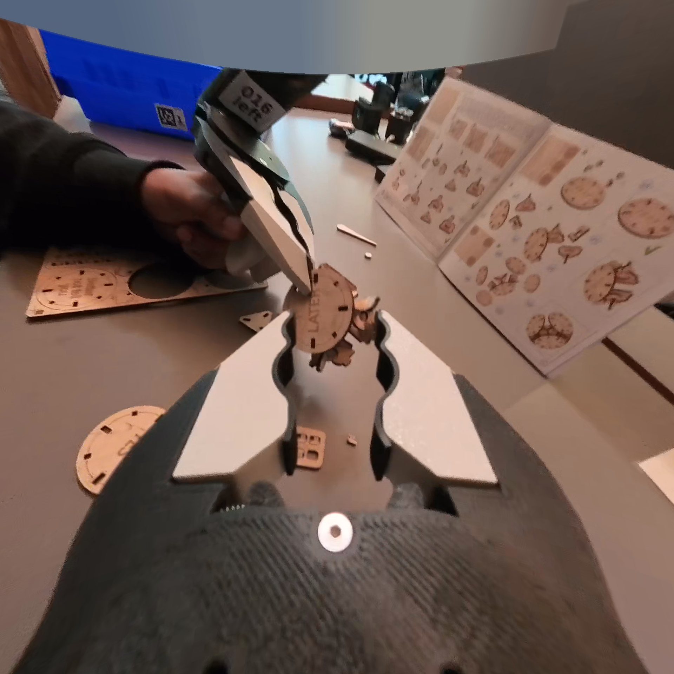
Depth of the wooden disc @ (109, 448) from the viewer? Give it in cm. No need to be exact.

Depth: 17 cm.

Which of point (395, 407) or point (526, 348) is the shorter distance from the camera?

Point (395, 407) is closest.

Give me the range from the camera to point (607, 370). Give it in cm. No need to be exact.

Somewhere near 31 cm.

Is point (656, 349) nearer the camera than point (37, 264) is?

nope

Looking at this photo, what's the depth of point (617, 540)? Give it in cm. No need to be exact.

I'd estimate 19 cm.

